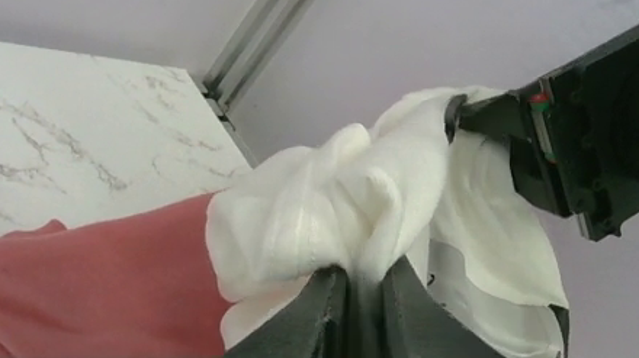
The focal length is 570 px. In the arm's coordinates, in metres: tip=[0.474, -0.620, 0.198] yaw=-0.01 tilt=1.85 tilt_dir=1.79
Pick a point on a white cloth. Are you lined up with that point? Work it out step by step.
White cloth: at (381, 193)
Going straight down, the gripper lands at: (364, 266)
Gap right in the image ≈ -0.009 m (measured parallel to the ground, though from here the point appears right of the landing spot)
Gap up in the image ≈ 0.004 m
Image right, in the arm's axes = (cos(yaw), sin(yaw)) = (cos(-0.01), sin(-0.01)) = (1.000, -0.010)
Image up, in the arm's axes = (-sin(yaw), cos(yaw)) = (0.010, 1.000)
Move = gap right × image right + gap up × image up = -0.009 × (1.000, -0.010) + 0.004 × (0.010, 1.000) = (-0.009, 0.004) m
New position = tip + move = (0.474, -0.620) + (-0.009, 0.004) = (0.465, -0.616) m
Length of the move = √((-0.009)² + 0.004²) = 0.010 m
Lined up (within 0.02 m)? 0.010 < 0.02, so yes
